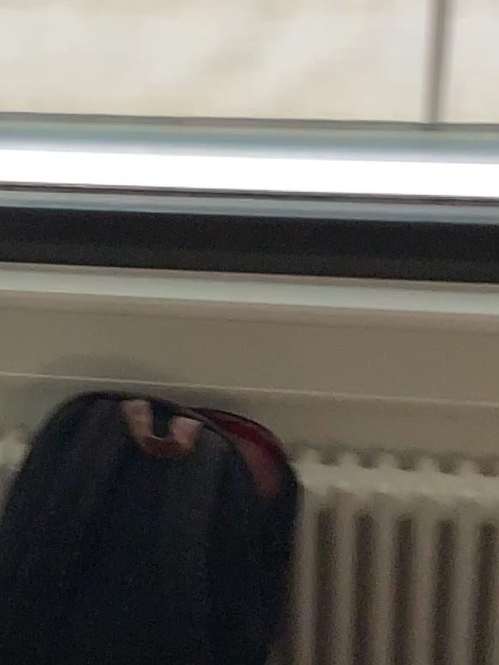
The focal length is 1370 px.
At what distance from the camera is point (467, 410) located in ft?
5.17

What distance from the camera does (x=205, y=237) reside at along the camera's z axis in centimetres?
161

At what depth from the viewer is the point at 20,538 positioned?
141 centimetres

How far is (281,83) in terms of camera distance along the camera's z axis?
1.76m

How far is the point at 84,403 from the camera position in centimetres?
145

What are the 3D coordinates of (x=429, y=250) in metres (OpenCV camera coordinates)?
(0.21, -0.10, 1.60)

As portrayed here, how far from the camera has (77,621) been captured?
1.40 meters

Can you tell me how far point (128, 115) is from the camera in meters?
1.79

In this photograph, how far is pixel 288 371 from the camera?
5.14 ft

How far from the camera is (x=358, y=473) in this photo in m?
1.57
